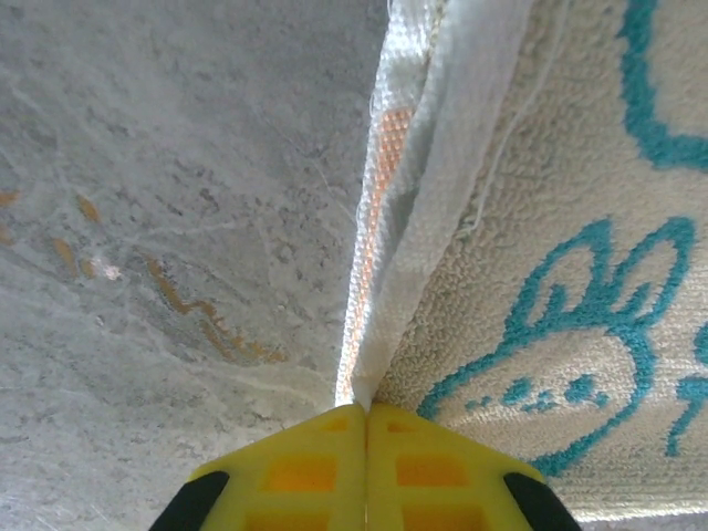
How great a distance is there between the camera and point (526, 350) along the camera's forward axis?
0.300 ft

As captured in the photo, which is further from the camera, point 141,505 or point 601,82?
point 141,505

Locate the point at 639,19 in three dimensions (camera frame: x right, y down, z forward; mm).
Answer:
(44, -39, 67)

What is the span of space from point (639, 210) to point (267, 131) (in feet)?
0.23

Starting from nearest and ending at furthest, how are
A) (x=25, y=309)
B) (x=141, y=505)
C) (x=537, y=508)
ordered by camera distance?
(x=537, y=508)
(x=25, y=309)
(x=141, y=505)

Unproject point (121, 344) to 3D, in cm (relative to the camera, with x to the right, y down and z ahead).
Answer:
(-4.5, 1.5, 8.2)

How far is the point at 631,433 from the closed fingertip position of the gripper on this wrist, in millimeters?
68

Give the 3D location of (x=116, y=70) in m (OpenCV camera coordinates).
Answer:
(-0.036, -0.029, 0.064)

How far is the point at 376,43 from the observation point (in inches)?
2.72

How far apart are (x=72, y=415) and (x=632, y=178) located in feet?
0.38

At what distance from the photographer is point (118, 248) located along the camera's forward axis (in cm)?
7.5

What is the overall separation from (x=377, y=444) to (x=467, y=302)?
0.104 feet

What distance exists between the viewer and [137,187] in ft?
0.23

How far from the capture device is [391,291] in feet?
0.27

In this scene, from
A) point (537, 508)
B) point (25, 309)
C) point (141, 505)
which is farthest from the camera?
point (141, 505)

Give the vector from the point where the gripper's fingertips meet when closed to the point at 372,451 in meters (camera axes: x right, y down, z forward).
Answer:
(0.001, -0.005, -0.023)

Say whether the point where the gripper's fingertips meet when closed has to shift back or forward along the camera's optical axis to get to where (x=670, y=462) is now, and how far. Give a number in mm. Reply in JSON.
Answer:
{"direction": "forward", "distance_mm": 19}

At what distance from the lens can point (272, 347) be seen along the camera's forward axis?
0.09 meters

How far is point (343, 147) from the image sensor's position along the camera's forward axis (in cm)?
7.5

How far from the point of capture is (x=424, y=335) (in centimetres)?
8.7

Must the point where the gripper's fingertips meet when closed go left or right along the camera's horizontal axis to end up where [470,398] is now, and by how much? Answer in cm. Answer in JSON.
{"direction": "right", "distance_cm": 2.3}

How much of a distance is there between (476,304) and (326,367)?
1.34 inches

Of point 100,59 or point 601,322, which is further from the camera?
point 601,322

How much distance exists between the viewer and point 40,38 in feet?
0.20

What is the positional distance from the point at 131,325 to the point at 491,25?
0.264 feet

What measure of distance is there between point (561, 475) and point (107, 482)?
0.11m
